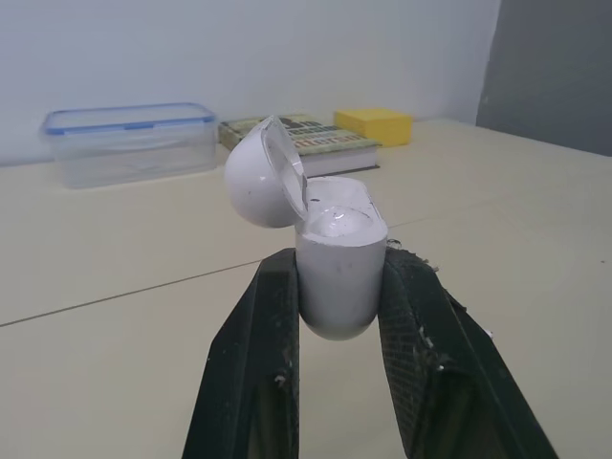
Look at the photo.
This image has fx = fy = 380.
What's the depth to point [305, 318]?

Estimated at 3 inches.

Could you tell me how far apart point [345, 128] and point [423, 263] really are?

Around 24 inches, point to point.

distance from camera to point [345, 128]?

It's about 26 inches away.

Depth of point [338, 139] minus depth of point [423, 263]?

I'd say 18 inches.

What depth would a depth sensor at the camera report for point [321, 182]?

Depth: 4 inches.

Can you see whether point [348, 124] or point [383, 335] is farther from the camera?

That would be point [348, 124].

